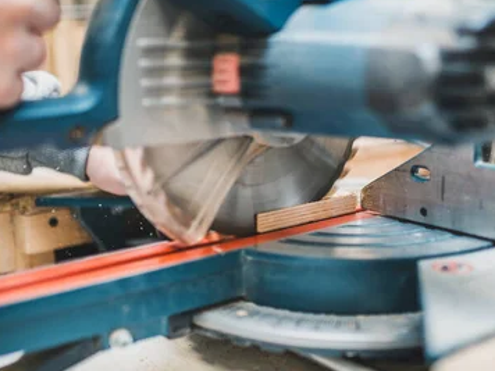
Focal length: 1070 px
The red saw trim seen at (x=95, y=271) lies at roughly 31.5 inches from the camera.
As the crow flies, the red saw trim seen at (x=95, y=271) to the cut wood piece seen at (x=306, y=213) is 8.1 inches.
